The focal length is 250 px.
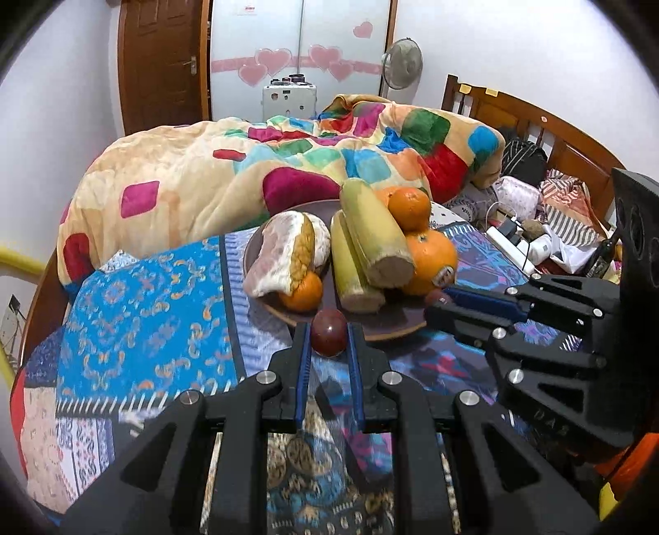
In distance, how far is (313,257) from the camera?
0.655 feet

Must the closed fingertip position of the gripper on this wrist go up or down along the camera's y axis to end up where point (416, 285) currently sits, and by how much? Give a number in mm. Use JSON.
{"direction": "up", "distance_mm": 20}

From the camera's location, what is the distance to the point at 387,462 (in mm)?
112

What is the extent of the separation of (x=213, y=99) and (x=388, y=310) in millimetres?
1982

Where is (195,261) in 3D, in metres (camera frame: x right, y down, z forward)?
(-0.139, -0.003, 0.235)

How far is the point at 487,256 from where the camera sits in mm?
263

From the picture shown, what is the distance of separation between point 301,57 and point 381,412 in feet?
6.981

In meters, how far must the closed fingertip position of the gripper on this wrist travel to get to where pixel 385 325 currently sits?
0.061

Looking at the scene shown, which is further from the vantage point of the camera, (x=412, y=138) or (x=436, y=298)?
(x=412, y=138)

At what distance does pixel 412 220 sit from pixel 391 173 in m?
0.401

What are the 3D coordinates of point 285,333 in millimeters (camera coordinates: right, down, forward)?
(-34, 51, 182)

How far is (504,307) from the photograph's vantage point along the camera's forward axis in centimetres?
11.7

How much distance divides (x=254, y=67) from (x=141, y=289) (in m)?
1.924

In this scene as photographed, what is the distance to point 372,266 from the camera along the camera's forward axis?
153 millimetres

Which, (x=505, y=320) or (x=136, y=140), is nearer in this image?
(x=505, y=320)

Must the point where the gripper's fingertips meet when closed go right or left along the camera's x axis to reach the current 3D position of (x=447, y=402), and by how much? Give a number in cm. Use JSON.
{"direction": "right", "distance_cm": 3.8}

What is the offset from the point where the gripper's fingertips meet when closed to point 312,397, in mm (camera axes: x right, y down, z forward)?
(-11, 50, 15)

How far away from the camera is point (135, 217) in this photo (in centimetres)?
36.6

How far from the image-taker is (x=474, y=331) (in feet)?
0.362

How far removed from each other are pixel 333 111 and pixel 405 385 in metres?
1.189

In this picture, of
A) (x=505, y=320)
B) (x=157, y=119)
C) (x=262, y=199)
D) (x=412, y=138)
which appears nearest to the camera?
(x=505, y=320)

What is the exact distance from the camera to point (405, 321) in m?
0.176

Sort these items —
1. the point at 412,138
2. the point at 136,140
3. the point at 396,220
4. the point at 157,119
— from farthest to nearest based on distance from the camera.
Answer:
the point at 157,119, the point at 412,138, the point at 136,140, the point at 396,220

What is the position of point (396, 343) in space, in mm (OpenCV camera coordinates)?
(49, 58, 178)

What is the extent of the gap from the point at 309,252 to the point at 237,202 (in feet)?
0.889

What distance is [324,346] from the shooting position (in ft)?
0.365

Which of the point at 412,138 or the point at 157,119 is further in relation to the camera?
the point at 157,119
